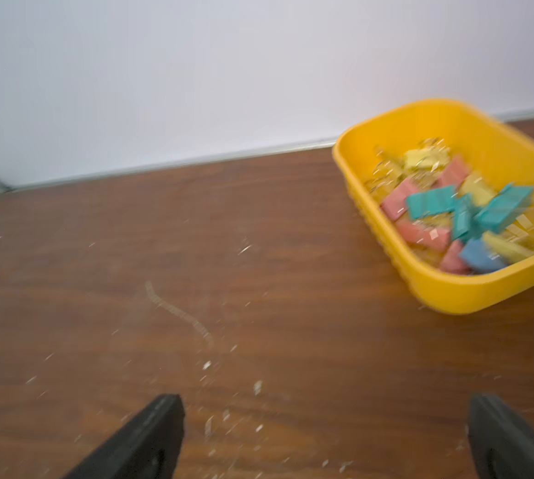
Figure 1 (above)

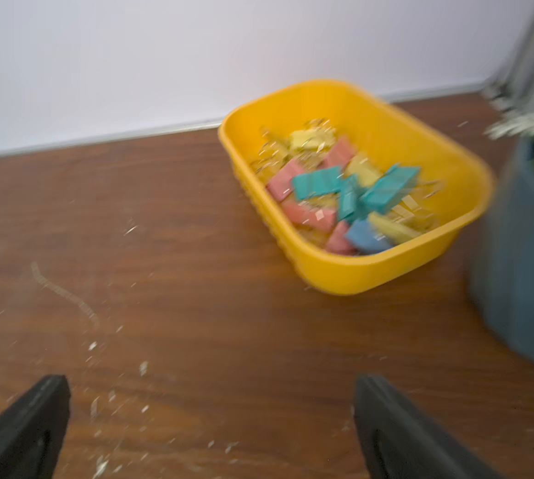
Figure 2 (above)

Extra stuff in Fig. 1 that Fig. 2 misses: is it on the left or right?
Left

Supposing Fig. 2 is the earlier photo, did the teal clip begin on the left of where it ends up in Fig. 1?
Yes

